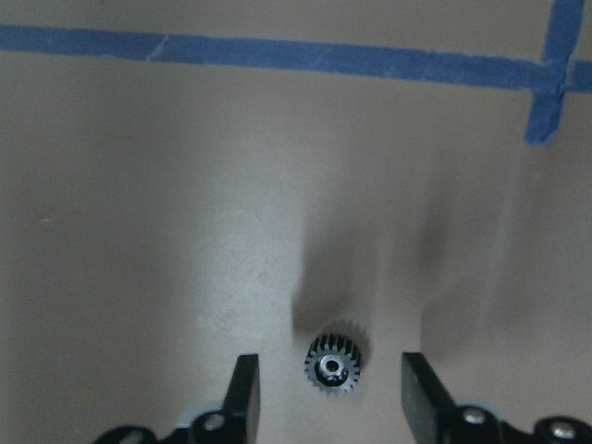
The bearing gear less wide than 1 centimetre?
=> no
